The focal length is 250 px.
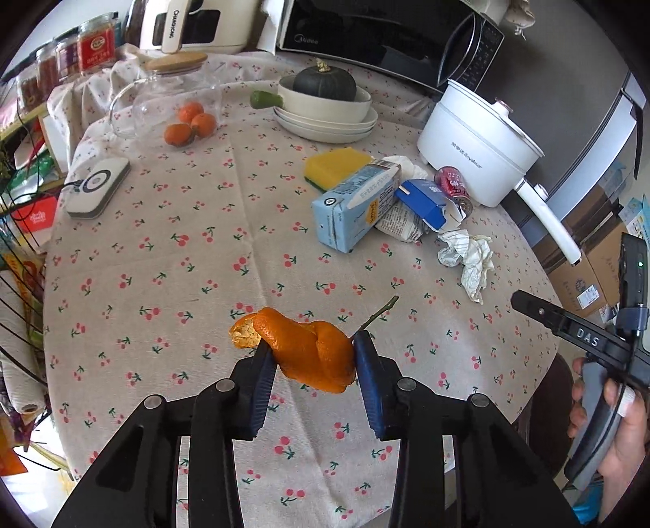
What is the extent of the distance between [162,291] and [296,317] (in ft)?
0.38

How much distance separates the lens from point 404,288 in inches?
9.55

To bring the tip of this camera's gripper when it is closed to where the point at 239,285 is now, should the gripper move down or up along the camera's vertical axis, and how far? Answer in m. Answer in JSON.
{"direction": "up", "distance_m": 0.025}

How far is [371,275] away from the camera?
0.786ft

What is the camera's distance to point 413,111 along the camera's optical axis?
18.50 inches

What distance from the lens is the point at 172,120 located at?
0.28 m

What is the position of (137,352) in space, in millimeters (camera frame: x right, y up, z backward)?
(-136, -59, -146)

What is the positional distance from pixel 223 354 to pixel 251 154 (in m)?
0.25

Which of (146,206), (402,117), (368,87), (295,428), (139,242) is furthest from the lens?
(402,117)

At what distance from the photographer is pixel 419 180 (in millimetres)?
268

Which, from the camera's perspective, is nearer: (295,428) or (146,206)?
(295,428)

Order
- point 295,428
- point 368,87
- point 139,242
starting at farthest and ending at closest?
1. point 368,87
2. point 139,242
3. point 295,428

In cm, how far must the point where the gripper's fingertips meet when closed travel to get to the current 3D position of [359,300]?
9.9

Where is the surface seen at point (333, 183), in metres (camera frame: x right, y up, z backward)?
(0.017, 0.099, -0.259)

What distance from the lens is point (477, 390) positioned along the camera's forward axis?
0.624 ft

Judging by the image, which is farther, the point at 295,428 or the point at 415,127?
the point at 415,127

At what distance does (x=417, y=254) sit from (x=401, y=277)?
0.04m

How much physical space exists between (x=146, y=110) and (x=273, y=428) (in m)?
0.38

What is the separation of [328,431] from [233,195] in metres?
0.24

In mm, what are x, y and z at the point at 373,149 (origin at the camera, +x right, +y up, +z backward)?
(93, 207, -372)

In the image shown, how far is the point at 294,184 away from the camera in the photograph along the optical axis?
0.913ft

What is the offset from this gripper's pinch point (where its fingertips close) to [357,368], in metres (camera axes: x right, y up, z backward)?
(0.017, -0.006, 0.028)

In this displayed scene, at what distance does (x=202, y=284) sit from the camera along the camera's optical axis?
0.19 metres

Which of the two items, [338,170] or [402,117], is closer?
[338,170]

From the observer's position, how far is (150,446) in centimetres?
4.4

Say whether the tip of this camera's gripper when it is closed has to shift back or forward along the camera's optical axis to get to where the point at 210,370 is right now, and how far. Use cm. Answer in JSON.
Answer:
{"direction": "forward", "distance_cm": 2.8}

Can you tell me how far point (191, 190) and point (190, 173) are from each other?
1.27 inches
